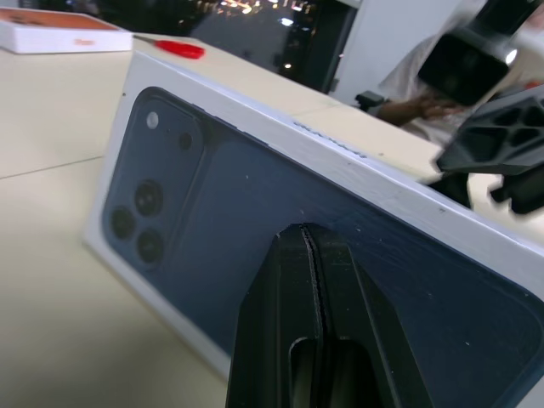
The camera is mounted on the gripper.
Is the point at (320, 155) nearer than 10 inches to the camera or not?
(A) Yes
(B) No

(A)

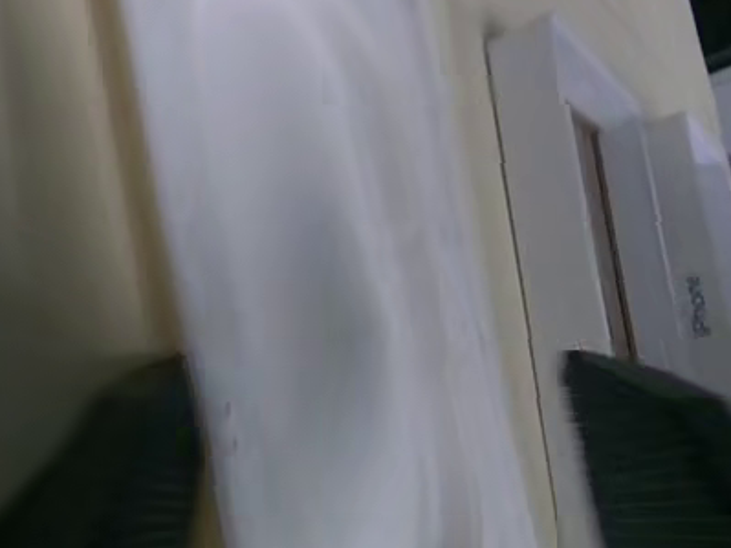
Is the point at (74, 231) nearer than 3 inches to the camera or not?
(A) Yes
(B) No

(B)

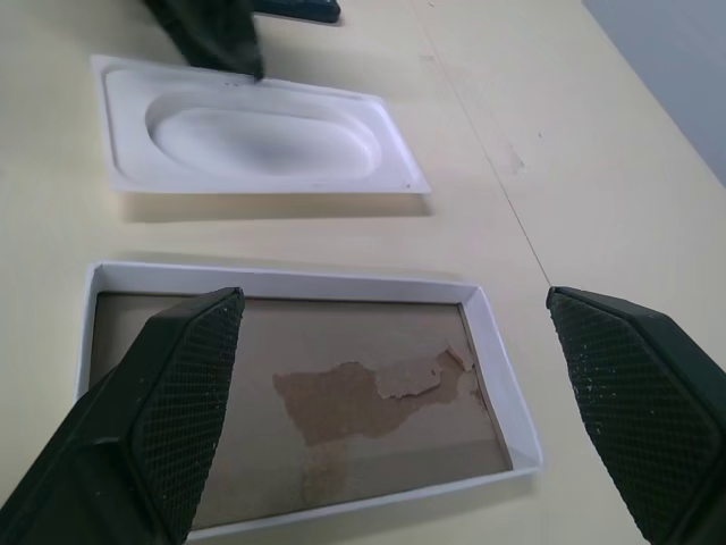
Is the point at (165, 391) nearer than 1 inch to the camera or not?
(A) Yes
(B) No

(B)

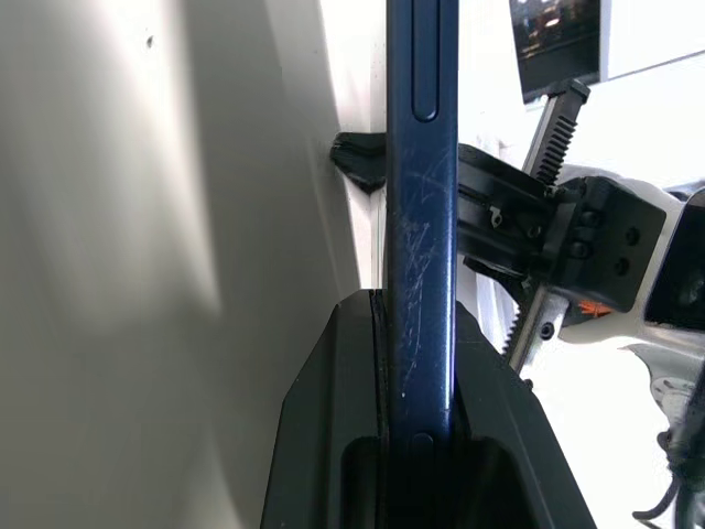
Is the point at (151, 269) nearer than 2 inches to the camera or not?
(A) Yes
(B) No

(B)

